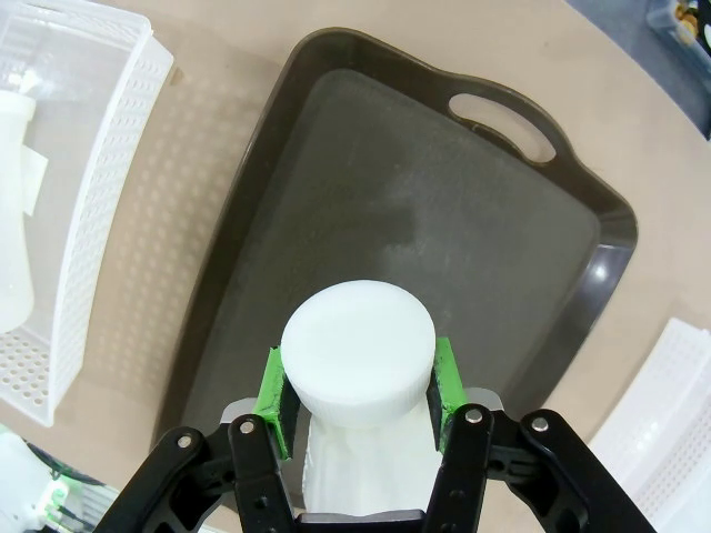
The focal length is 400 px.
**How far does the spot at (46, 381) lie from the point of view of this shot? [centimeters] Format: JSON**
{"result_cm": 25}

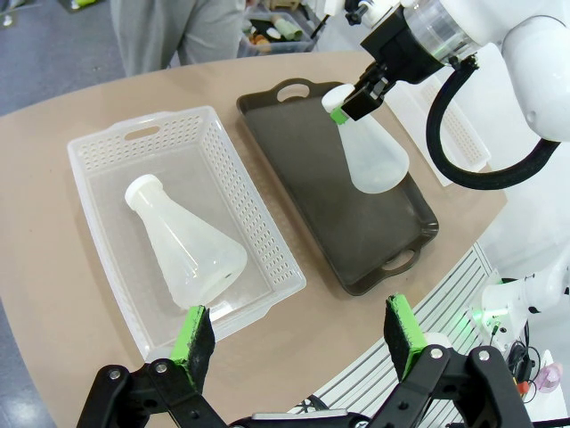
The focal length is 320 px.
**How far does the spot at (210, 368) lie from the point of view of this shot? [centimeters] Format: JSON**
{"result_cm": 38}

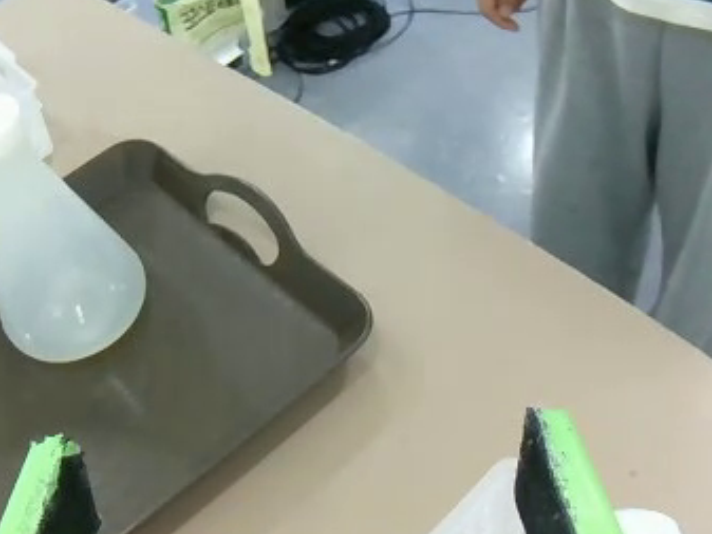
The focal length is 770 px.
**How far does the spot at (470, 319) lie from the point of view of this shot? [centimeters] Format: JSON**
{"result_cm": 48}

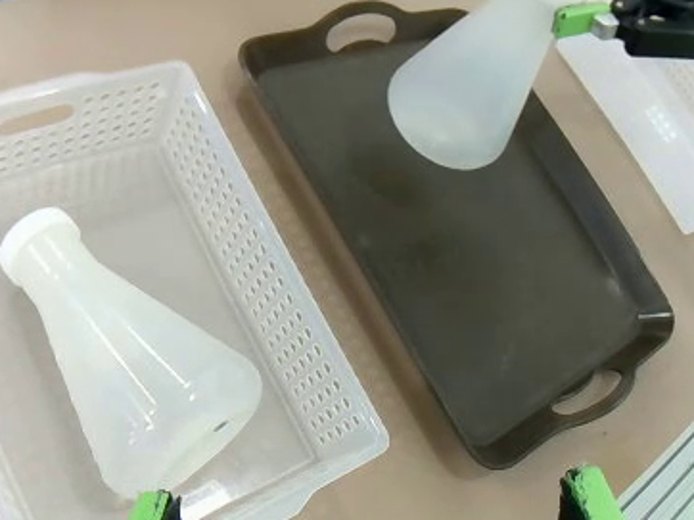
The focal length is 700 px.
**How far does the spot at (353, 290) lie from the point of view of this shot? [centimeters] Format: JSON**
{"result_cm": 51}

